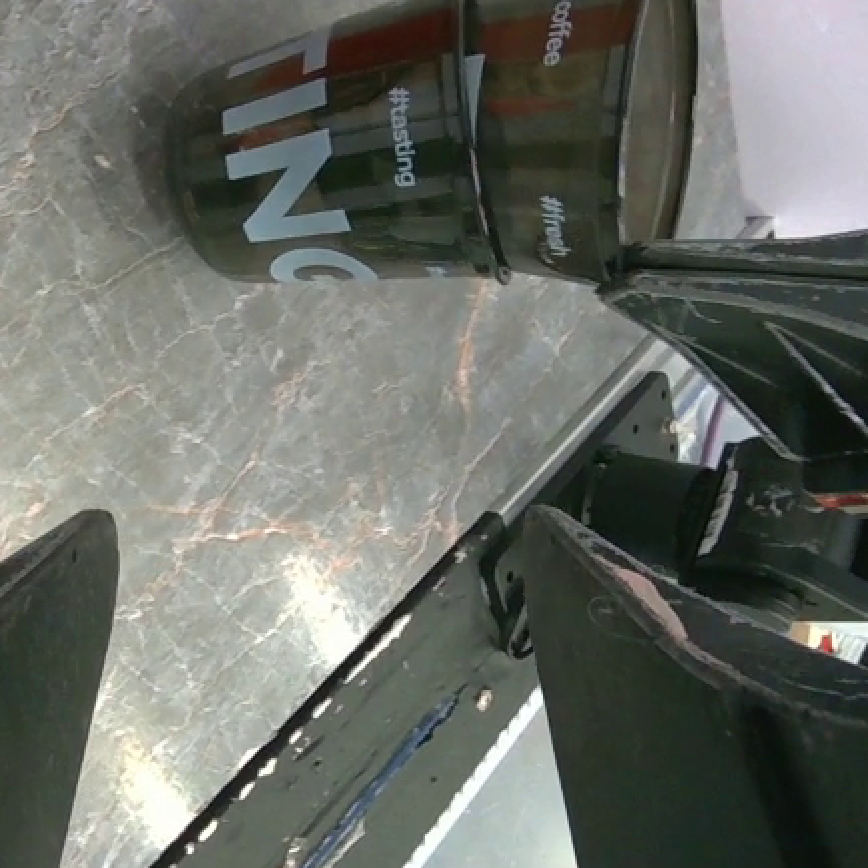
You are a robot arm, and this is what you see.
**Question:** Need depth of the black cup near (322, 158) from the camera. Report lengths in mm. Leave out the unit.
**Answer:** 233

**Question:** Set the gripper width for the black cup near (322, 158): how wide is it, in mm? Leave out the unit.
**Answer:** 69

